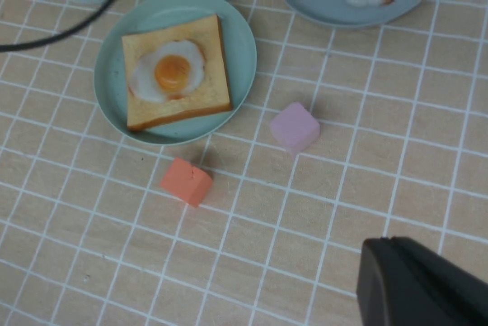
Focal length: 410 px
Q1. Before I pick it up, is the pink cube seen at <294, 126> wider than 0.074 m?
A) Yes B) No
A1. B)

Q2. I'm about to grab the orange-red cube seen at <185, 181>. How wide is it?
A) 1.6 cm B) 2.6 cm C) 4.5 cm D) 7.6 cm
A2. C)

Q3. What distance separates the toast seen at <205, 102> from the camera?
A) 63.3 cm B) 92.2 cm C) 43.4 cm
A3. C)

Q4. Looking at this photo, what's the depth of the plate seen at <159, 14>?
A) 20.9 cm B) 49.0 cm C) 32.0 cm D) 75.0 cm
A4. B)

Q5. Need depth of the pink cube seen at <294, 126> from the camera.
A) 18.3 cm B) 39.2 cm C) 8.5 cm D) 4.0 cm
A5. B)

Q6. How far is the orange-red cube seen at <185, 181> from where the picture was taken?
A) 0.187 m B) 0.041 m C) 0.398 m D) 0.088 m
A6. C)

